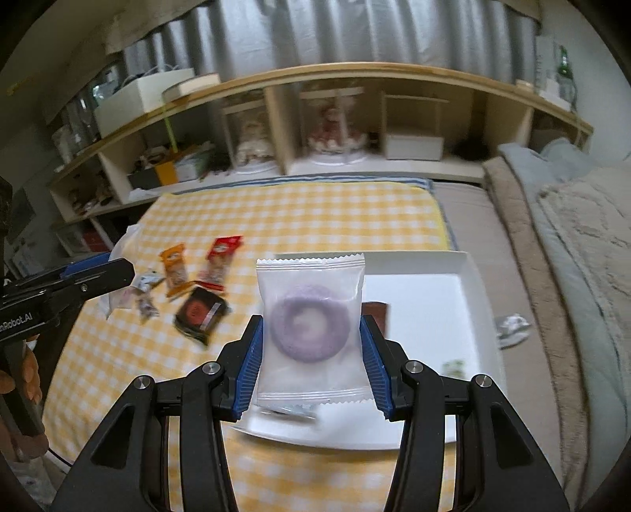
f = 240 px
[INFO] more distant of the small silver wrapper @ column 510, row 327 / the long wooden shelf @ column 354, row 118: long wooden shelf
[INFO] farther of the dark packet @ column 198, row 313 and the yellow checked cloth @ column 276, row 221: yellow checked cloth
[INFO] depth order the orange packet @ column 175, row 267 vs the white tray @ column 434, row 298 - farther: orange packet
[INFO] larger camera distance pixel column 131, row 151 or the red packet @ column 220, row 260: pixel column 131, row 151
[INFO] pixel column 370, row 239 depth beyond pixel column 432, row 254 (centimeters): 9.4
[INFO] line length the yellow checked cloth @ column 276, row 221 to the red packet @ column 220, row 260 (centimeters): 15.1
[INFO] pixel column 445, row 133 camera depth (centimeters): 66.9
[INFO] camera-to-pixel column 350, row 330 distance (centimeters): 11.5
